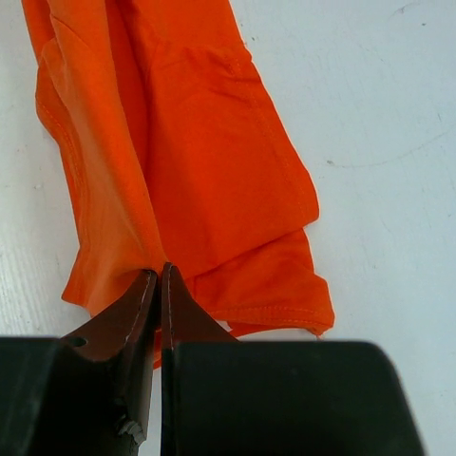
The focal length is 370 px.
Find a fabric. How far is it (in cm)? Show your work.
Position in the image: (186, 173)
Edges: (67, 181), (293, 150)
Apparent size = sqrt((293 - 67)^2 + (181 - 150)^2) = 228 px
Physical size ≈ 17.7 cm
Distance from the camera = focal length * physical size / apparent size = 370 * 17.7 / 228 = 28.7 cm
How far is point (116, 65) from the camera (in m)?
0.293
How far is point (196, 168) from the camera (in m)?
0.284
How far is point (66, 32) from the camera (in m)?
0.180
